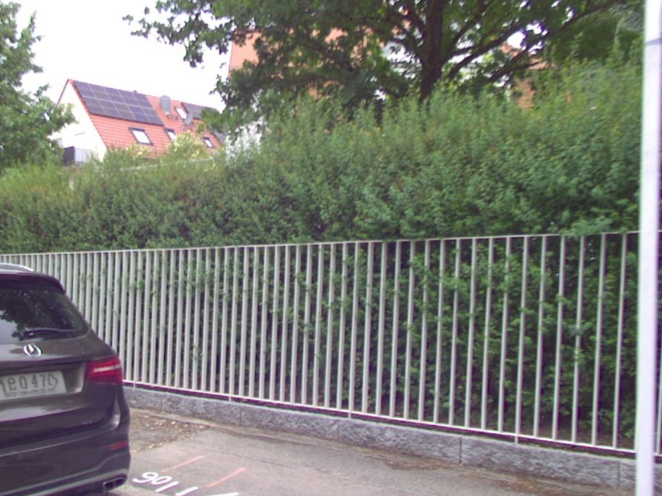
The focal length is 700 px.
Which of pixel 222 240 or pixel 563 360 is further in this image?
pixel 222 240

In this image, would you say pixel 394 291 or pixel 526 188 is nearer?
pixel 526 188

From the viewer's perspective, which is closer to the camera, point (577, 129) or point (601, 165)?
point (601, 165)

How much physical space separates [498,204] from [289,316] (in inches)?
78.4

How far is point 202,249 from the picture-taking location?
6.83 meters

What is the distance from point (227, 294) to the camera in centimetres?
668

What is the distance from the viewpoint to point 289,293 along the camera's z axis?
6.35 metres

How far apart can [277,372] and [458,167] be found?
2.59 meters

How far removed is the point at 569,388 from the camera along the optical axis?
525cm

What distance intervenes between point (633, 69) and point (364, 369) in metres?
2.91

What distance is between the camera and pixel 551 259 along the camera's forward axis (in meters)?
5.45

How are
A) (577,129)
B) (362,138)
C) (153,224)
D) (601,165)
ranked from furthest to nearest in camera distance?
(153,224)
(362,138)
(577,129)
(601,165)

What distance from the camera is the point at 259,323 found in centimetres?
687

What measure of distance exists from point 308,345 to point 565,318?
2.25m

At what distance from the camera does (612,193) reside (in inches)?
200

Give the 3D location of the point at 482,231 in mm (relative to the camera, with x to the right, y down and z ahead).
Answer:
(1105, -118, 5640)

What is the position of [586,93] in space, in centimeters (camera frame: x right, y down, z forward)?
(176, -106, 546)

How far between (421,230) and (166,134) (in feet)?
140

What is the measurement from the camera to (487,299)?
565 centimetres

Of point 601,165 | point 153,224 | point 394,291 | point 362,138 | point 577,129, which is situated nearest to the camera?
point 601,165

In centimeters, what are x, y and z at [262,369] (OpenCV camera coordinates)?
(-68, 117, 696)

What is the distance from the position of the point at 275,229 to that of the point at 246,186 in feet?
1.93

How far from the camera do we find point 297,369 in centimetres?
627
